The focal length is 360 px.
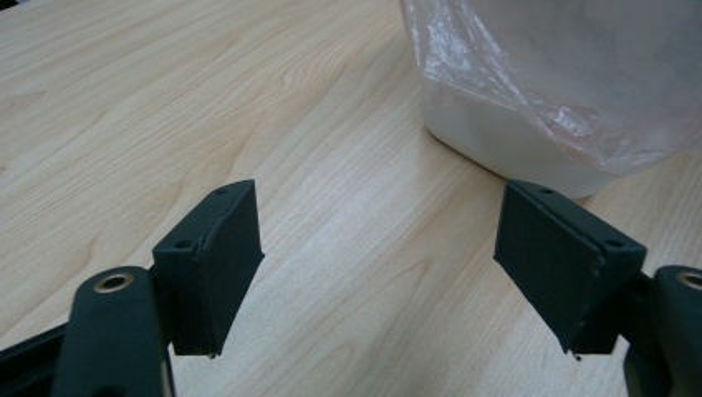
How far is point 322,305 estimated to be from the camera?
0.500 ft

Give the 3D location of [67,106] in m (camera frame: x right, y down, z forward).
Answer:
(-0.198, -0.064, 0.248)

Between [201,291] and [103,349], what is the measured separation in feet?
0.069

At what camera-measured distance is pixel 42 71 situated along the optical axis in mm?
278

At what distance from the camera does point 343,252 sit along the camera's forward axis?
16.7cm

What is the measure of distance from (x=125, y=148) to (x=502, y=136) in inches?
8.48

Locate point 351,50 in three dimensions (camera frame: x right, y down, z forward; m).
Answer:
(0.000, -0.111, 0.268)

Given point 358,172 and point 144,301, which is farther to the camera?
point 358,172

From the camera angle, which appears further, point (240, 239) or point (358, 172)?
point (358, 172)

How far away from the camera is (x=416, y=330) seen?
0.470 feet

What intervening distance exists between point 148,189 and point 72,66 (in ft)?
0.545

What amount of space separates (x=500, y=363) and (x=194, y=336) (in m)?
0.112

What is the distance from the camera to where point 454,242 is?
16.6 cm

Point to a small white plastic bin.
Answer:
[499, 149]

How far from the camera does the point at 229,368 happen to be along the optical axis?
0.140m

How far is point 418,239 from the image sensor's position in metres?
0.168

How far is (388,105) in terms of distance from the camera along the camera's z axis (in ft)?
0.744

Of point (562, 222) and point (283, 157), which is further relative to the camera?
point (283, 157)
